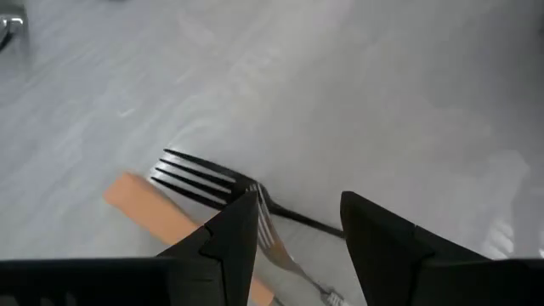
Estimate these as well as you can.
Question: Looking at this photo, what's the depth of the dark tines at (200,180)? Use meters. Use a full sentence.
Answer: The distance between the lens and the dark tines at (200,180) is 0.194 meters.

Question: What is the distance between the spot at pixel (490,218) and the spot at pixel (342,103), measured point to point? Use meters. Use a full sentence.
Answer: A straight line from the spot at pixel (490,218) to the spot at pixel (342,103) would be 0.147 meters long.

Question: The spot at pixel (342,103) is it farther from camera than the spot at pixel (61,137)?
Answer: yes

Question: depth of the spot at pixel (280,54)
Use meters. Use a full sentence.
Answer: From the lens, the spot at pixel (280,54) is about 0.222 meters away.

Question: From this vantage point, how far off is the spot at pixel (273,136)? Use meters. Use a full sentence.
Answer: The z-distance from the camera to the spot at pixel (273,136) is 0.209 meters.

Question: Could you tell me how far apart the spot at pixel (61,137) and the dark tines at (200,180) really are? Use meters. Use a full sentence.
Answer: distance from the spot at pixel (61,137) to the dark tines at (200,180) is roughly 0.096 meters

Question: Is the spot at pixel (342,93) less than 0.54 meters out from the lens?
Answer: yes

Question: Would the spot at pixel (490,218) be more than 0.1 meters from the camera in this shot?
Answer: yes

